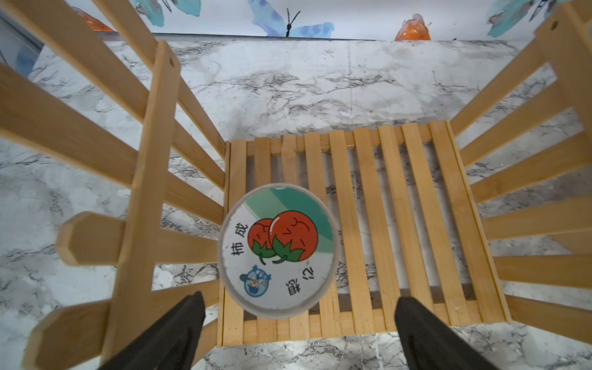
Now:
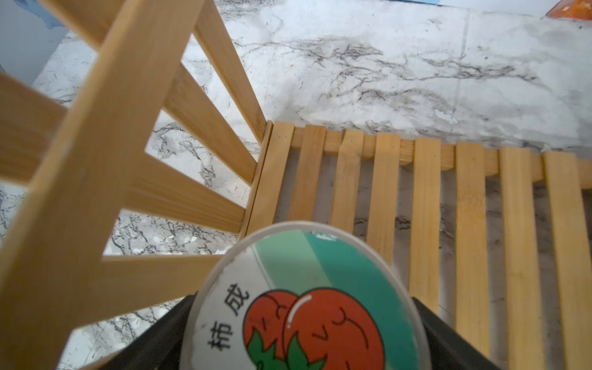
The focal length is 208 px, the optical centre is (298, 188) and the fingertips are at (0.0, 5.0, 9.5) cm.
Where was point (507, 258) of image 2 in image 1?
[391, 191]
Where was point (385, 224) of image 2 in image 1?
[321, 192]
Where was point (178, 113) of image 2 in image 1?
[176, 145]
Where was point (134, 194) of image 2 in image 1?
[167, 193]
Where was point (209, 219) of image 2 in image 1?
[203, 210]
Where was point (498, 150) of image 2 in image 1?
[377, 129]
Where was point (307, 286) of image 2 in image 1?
[276, 213]
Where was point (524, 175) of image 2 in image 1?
[393, 141]
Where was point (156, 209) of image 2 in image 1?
[177, 202]
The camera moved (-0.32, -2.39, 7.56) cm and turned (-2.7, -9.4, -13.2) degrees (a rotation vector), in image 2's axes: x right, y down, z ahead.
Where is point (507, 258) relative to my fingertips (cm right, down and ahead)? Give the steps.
Match in image 1: (391, 191)
Lens distortion: small
Corrected for the turn = (391, 191) rotated by (2.7, 9.4, 13.2) degrees = (433, 208)
Disparity in x = 433 - 507 = -74 px
Pixels from centre = 433 - 298 = 135 px
Depth = (focal length * move right - pixels from centre * move ahead) / disparity = (208 * (-0.32) - 135 * 7.56) / (-74) = (-66.56 - 1020.6) / (-74) = -1087.16 / (-74) = 14.7 cm
Right of the camera ≈ 14.8 cm
Down from the camera ≈ 4.7 cm
From the fingertips = (right, down, depth) - fingertips = (14.8, 4.7, 14.7) - (0.0, 5.0, 9.5) = (14.8, -0.3, 5.2) cm
Is that point where the fingertips would close? no
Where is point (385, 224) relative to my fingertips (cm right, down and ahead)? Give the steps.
Match in image 1: (321, 192)
Lens distortion: small
Corrected for the turn = (321, 192) rotated by (2.7, 9.4, 13.2) degrees = (356, 192)
Disparity in y = 192 - 224 = -32 px
Pixels from centre = 192 - 188 = 4 px
Depth = (focal length * move down - pixels from centre * move ahead) / disparity = (208 * (-2.39) - 4 * 7.56) / (-32) = (-497.12 - 30.24) / (-32) = -527.36 / (-32) = 16.5 cm
Right of the camera ≈ 6.9 cm
Down from the camera ≈ 2.7 cm
From the fingertips = (right, down, depth) - fingertips = (6.9, 2.7, 16.5) - (0.0, 5.0, 9.5) = (6.9, -2.3, 7.0) cm
Is that point where the fingertips would close? no
